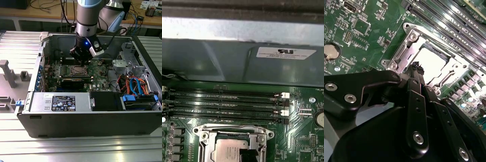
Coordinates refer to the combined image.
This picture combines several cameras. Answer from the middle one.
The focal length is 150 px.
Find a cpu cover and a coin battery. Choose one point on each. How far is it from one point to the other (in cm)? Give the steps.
Cpu cover: pixel (207, 148), depth ~ 18.2 cm
Coin battery: pixel (323, 119), depth ~ 18.4 cm
Difference in the image plane ~ 14.8 cm
Depth difference = 18.4 - 18.2 = 0.2 cm
Total distance = sqrt(difference in the image plane**2 + depth difference**2) = sqrt(14.8**2 + 0.2**2) = 14.8 cm
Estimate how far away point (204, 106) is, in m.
0.19
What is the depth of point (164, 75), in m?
0.17
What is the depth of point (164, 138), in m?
0.19
